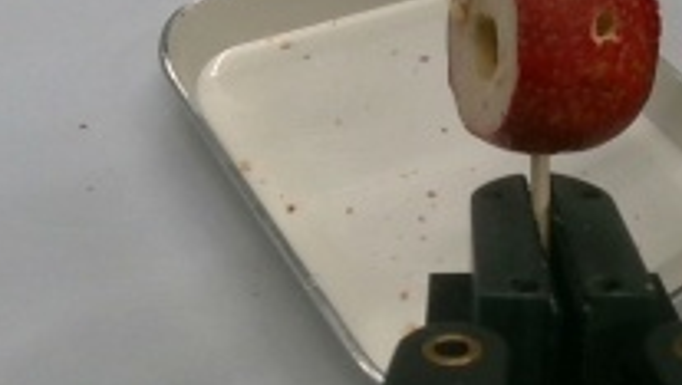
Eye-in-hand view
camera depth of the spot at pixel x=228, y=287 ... 182 mm
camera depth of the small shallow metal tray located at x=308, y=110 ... 218 mm
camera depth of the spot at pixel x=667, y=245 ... 204 mm
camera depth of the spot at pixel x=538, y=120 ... 78 mm
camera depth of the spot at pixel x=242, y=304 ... 180 mm
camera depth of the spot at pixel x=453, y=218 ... 199 mm
